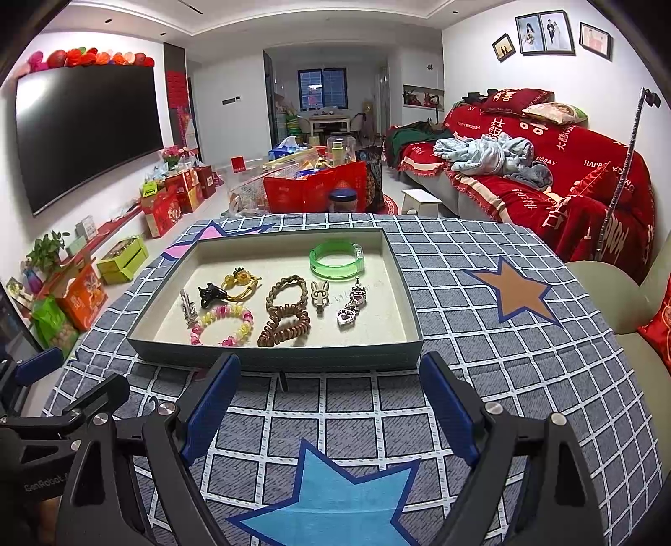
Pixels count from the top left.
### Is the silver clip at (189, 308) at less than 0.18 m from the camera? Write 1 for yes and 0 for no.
0

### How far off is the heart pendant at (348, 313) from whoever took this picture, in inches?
around 10.4 in

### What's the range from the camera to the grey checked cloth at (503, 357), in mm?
around 208 mm

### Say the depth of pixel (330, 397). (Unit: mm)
around 197 mm

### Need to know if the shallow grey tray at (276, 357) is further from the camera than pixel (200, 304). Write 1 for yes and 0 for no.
0

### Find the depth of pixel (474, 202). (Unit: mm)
around 1192 mm

